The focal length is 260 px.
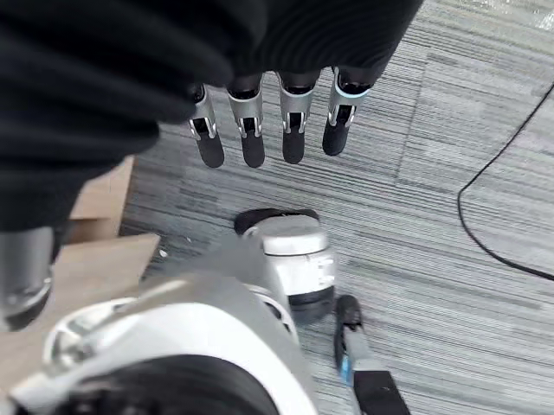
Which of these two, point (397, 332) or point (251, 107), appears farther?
point (397, 332)

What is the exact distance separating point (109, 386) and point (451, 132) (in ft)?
2.315

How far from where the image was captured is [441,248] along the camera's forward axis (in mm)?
577

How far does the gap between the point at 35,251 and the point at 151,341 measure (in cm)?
5.0

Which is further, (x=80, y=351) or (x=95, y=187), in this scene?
(x=95, y=187)

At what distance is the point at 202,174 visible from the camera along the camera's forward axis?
59.6 centimetres

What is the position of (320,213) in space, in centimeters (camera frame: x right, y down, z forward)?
(11.6, -0.9, 58.6)

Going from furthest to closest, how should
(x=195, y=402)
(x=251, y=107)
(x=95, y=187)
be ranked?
1. (x=95, y=187)
2. (x=251, y=107)
3. (x=195, y=402)

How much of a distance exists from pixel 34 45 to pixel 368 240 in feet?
1.981

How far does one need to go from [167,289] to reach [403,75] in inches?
26.20

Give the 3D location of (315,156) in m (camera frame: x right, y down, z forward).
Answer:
(0.104, -0.139, 0.584)

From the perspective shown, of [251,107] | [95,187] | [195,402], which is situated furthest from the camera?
[95,187]

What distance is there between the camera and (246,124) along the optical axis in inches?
6.48

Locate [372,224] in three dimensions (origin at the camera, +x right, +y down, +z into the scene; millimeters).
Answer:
(231, 14, 582)

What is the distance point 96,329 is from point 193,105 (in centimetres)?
9.5

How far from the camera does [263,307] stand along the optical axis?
0.139m

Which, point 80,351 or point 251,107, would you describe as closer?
point 80,351

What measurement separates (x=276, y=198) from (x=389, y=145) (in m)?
0.274

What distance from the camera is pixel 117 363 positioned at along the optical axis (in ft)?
0.320

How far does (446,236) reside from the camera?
1.889 ft

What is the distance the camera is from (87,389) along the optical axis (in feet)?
0.303

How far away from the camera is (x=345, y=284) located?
23.09 inches

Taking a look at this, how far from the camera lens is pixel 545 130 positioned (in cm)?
56.2
